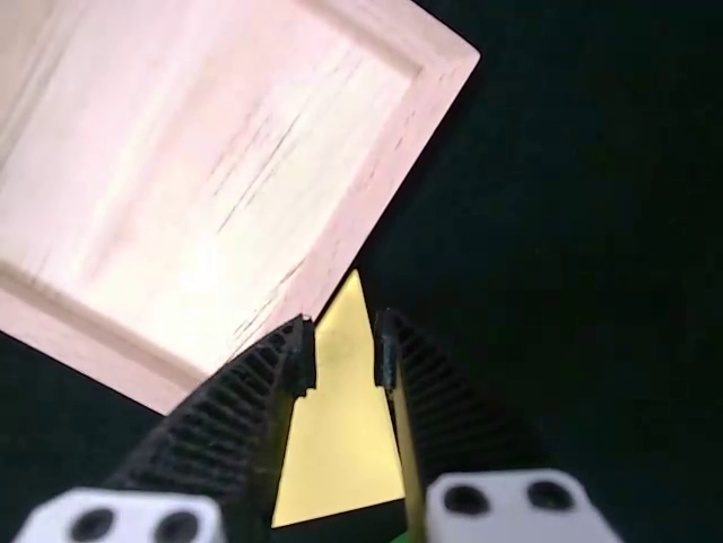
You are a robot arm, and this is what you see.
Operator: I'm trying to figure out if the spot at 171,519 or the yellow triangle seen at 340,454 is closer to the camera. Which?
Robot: the spot at 171,519
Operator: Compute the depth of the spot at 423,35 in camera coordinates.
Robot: roughly 5.1 inches
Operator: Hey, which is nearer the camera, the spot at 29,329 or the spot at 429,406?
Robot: the spot at 429,406
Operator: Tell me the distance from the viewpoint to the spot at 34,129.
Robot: roughly 5.2 inches
